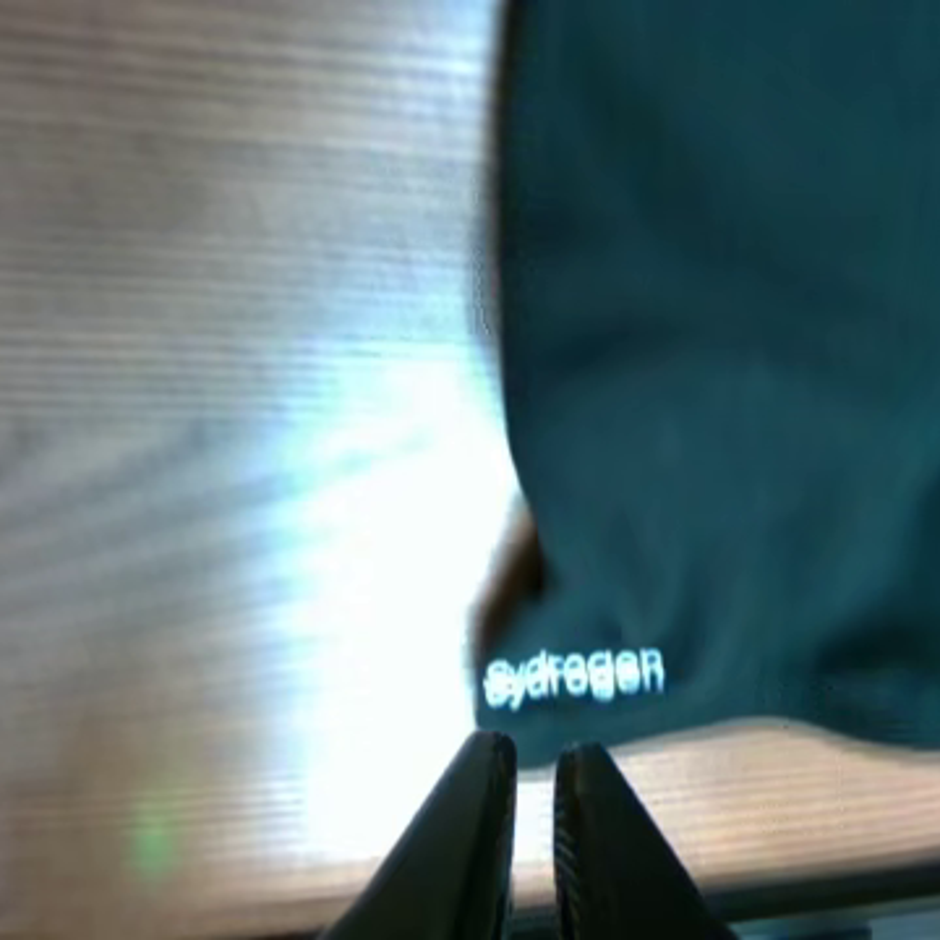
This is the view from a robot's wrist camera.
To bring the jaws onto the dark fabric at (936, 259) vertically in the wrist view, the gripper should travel 0.033 meters up.
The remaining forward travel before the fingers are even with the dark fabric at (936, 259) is 0.116 meters.
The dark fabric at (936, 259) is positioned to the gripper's right.
